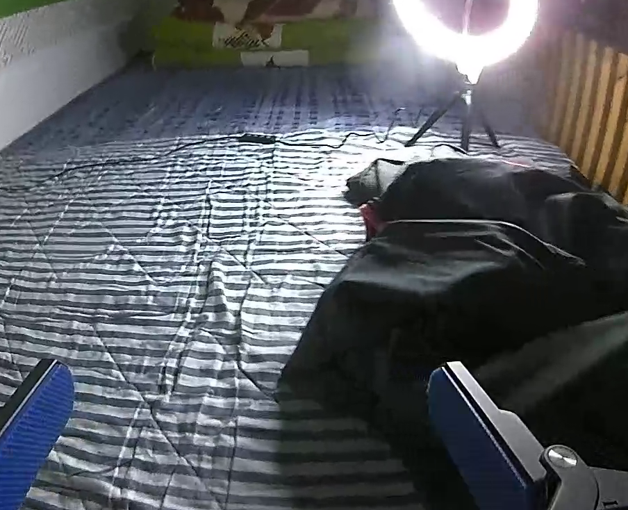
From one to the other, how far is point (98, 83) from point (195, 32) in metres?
0.413

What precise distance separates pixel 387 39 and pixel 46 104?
111.6 cm

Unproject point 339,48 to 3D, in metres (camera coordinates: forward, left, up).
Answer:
(1.297, -0.102, 0.677)

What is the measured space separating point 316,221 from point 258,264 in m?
0.113

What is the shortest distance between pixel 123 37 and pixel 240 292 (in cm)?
153.3

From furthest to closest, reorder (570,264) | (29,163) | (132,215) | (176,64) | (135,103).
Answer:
(176,64) → (135,103) → (29,163) → (132,215) → (570,264)

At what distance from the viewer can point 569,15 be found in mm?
725

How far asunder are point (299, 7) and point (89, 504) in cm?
141.4

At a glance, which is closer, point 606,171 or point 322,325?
point 322,325

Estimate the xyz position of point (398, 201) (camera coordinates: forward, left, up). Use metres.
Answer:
(0.480, -0.097, 0.060)

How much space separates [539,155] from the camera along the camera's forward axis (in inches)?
30.08

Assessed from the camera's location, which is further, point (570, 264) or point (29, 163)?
point (29, 163)

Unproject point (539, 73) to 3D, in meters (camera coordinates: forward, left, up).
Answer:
(0.863, -0.562, 0.422)

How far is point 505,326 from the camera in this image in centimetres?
28.3

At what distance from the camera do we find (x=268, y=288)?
482 millimetres

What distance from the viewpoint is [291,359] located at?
1.290 ft

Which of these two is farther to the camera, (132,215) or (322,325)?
(132,215)

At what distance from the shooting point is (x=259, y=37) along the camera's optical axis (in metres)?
1.287

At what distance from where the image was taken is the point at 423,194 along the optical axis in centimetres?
44.6

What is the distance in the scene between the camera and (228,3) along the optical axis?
1233 millimetres

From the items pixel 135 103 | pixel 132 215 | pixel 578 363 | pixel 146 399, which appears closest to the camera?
pixel 578 363

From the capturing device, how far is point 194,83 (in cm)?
120.7

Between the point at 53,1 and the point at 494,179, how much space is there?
128.9 centimetres
